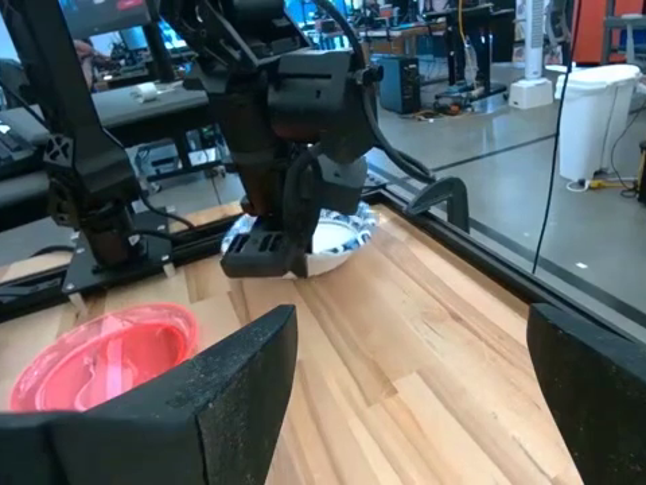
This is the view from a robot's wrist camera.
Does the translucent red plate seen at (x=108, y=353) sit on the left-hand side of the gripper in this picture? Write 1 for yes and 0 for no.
1
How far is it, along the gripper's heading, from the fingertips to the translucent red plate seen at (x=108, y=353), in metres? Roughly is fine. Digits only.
0.26
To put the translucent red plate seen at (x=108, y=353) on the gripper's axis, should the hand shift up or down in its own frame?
down
